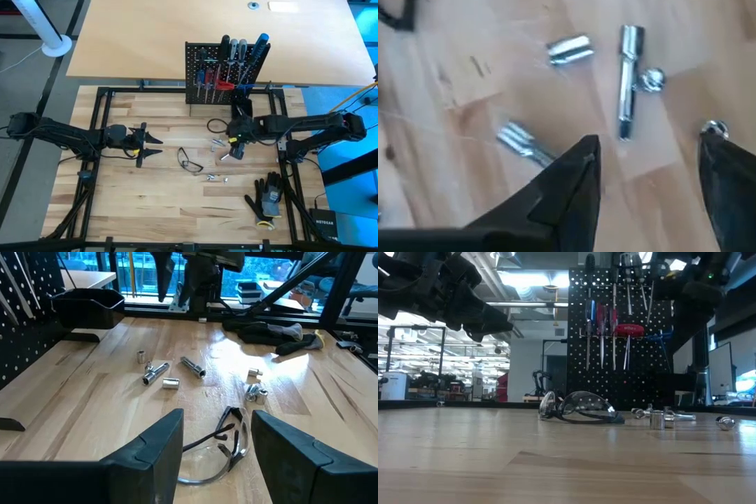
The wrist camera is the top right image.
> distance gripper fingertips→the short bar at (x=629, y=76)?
approx 11.5 cm
